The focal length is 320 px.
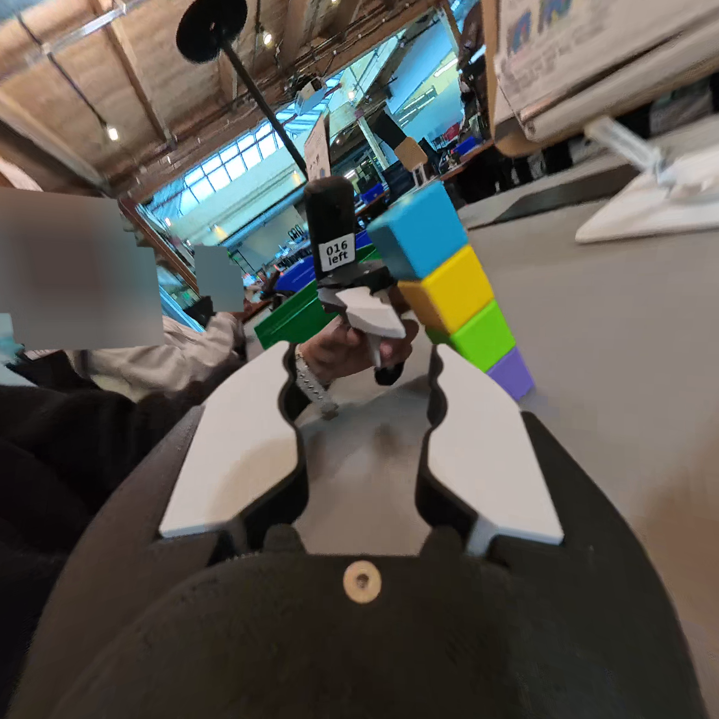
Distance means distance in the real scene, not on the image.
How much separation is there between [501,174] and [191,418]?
2.750m

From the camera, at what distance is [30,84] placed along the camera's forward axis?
10.365ft

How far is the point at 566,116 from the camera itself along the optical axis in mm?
288

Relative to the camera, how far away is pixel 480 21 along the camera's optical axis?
160.2 centimetres

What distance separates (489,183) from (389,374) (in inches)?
101.36

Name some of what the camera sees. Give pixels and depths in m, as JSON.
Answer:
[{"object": "tower", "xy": [448, 287], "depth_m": 0.199}]

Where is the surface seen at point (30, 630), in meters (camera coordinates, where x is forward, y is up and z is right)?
(0.198, -0.169, -0.204)

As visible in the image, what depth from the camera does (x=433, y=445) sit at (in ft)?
0.262

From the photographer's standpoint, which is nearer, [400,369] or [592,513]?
[592,513]

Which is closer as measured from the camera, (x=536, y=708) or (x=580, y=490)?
(x=536, y=708)

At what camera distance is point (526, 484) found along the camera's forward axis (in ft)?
0.231

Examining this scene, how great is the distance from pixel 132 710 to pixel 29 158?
6.118 m

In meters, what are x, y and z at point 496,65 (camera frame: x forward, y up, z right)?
(0.340, 0.313, 0.146)

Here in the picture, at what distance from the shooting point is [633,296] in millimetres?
262

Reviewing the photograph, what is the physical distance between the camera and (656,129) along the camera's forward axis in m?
2.222

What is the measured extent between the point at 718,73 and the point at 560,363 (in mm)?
2058

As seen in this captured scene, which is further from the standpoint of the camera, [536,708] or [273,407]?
[273,407]

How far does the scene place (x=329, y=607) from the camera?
0.047 meters
